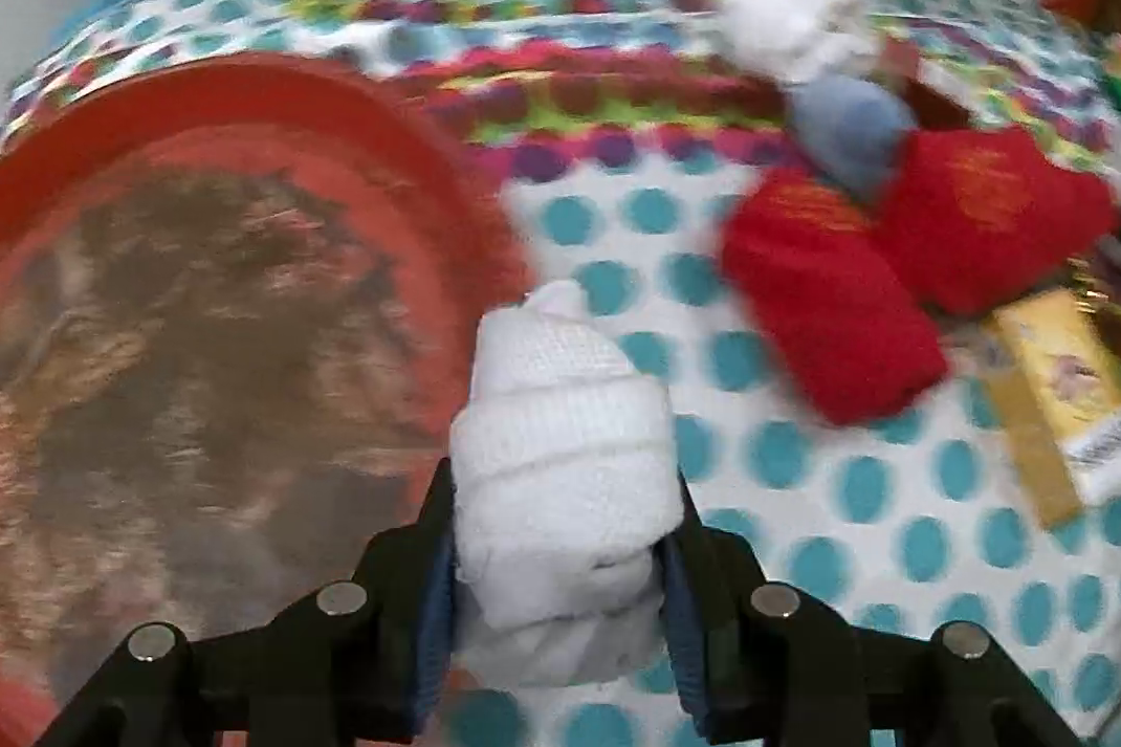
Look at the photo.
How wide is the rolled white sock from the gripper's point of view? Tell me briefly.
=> 36 mm or so.
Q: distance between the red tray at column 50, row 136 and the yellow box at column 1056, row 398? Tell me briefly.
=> Around 466 mm.
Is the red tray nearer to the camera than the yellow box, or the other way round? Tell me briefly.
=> The yellow box.
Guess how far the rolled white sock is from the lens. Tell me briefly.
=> It's roughly 94 mm from the lens.
